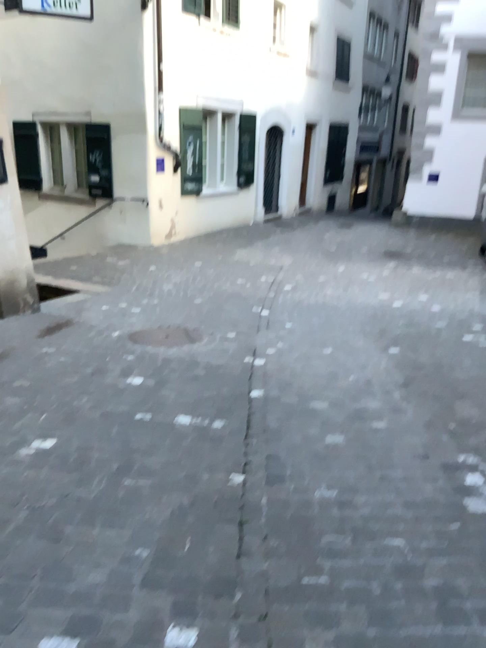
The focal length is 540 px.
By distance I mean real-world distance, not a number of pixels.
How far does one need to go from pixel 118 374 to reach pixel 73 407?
0.66 meters

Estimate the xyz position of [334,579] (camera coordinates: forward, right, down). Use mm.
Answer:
(1847, 314, 897)

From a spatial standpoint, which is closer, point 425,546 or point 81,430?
point 425,546

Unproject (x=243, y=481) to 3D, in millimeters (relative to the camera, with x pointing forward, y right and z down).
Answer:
(2504, 5, 759)

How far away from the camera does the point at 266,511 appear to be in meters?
2.25

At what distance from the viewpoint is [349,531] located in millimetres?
2121

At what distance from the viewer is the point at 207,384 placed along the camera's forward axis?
12.5 ft

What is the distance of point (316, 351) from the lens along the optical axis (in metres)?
4.70

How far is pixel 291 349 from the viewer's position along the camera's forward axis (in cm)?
477

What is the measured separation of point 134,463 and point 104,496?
33 centimetres

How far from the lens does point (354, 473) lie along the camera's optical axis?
2584mm

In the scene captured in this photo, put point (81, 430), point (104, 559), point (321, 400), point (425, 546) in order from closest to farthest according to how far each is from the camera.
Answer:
point (104, 559), point (425, 546), point (81, 430), point (321, 400)

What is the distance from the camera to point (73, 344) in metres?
4.47

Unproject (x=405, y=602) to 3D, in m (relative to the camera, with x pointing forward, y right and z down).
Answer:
(1.74, 0.53, 0.92)

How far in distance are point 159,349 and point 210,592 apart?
114 inches

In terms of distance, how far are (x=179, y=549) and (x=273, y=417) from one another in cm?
139

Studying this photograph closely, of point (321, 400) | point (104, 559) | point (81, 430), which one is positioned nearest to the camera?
point (104, 559)

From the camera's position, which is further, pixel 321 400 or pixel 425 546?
pixel 321 400

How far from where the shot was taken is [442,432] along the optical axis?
3.06 m

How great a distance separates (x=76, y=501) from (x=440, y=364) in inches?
123

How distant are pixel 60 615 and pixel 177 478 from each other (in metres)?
0.92

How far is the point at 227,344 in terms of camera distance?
484 centimetres
